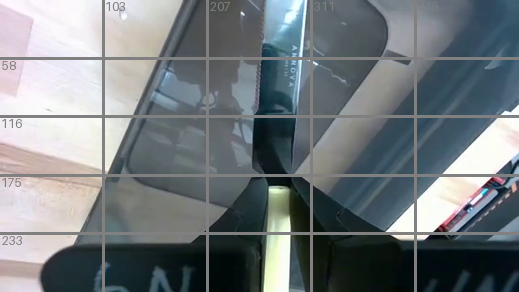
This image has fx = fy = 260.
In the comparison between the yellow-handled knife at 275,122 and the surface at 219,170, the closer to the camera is the yellow-handled knife at 275,122.
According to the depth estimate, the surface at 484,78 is 209 mm from the camera.
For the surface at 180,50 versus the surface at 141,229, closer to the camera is the surface at 180,50.
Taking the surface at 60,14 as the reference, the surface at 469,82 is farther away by 77 mm.
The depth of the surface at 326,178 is 233 mm.
